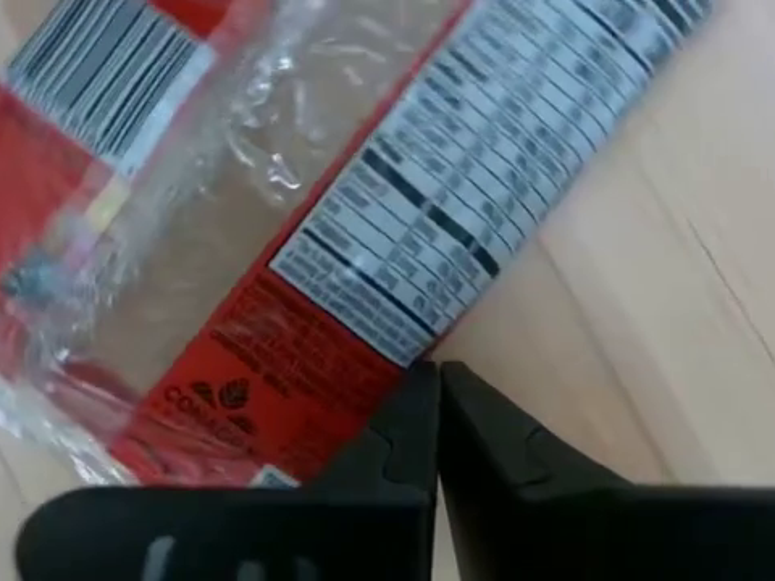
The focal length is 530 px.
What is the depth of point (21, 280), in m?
0.101
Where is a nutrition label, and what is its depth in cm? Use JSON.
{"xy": [460, 171], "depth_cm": 9.8}
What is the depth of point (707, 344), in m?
0.105
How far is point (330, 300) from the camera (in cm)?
9.9
